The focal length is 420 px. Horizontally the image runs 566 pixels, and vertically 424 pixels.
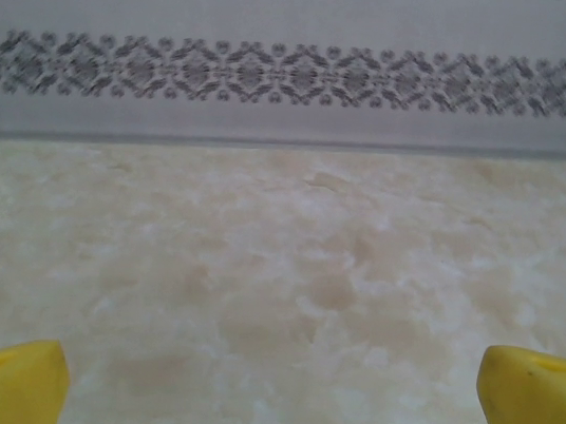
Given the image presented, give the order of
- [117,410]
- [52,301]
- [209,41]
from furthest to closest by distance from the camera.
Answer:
[209,41], [52,301], [117,410]

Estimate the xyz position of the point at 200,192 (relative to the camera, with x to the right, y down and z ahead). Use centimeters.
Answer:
(-8.2, -1.9, 41.1)

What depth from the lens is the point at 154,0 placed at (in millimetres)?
403

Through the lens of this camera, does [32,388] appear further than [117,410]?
No

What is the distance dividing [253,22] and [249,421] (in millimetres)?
363

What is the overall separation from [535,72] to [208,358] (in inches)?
18.18

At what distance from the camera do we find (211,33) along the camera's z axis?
42.6cm

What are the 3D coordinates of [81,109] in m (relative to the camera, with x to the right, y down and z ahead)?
(-0.231, -0.118, 0.468)

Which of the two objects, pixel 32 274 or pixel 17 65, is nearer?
pixel 32 274

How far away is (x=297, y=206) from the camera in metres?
0.406

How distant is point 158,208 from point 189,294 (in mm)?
106

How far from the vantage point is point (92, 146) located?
0.453 m

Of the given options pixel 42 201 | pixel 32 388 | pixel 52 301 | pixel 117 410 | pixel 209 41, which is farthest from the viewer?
pixel 209 41

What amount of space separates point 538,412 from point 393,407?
0.215 m

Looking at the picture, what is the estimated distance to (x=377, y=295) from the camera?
1.099 ft

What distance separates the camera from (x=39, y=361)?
3.24 inches

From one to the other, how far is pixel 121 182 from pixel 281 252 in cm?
17.9

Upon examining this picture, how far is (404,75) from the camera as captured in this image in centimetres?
46.5

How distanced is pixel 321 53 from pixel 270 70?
57 millimetres

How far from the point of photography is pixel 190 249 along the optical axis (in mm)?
355

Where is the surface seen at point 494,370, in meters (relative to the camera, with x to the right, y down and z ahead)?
(0.045, 0.034, 0.089)

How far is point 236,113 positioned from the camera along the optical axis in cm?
48.4
